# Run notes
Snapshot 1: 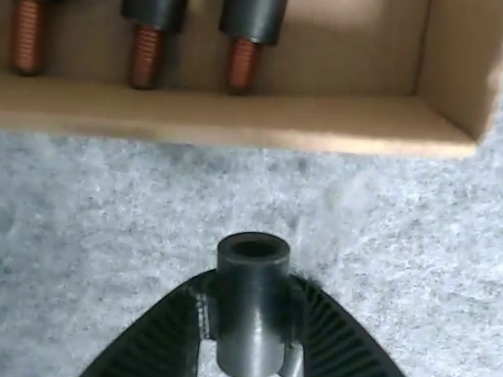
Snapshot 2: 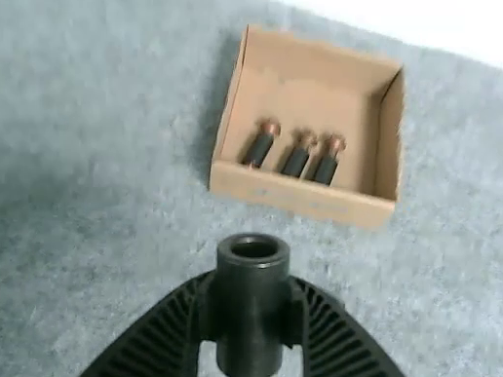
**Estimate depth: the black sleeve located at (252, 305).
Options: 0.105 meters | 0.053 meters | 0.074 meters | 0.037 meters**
0.105 meters

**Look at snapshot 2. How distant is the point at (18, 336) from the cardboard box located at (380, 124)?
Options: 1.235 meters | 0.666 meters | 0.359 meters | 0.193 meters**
0.359 meters

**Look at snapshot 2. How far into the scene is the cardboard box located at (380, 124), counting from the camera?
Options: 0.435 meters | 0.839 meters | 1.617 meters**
0.435 meters

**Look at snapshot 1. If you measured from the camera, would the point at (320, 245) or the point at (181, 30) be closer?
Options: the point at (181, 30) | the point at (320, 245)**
the point at (181, 30)

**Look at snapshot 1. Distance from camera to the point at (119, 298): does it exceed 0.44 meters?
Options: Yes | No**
No

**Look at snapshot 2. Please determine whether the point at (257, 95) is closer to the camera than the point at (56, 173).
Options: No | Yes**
No

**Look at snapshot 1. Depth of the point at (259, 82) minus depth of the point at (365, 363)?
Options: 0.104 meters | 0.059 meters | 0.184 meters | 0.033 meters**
0.059 meters

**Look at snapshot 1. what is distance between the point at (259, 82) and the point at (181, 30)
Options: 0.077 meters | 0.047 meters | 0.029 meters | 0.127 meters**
0.029 meters

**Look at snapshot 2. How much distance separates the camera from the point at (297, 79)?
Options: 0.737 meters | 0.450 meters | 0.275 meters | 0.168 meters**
0.450 meters

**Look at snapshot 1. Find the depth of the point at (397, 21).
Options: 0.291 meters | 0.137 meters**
0.137 meters

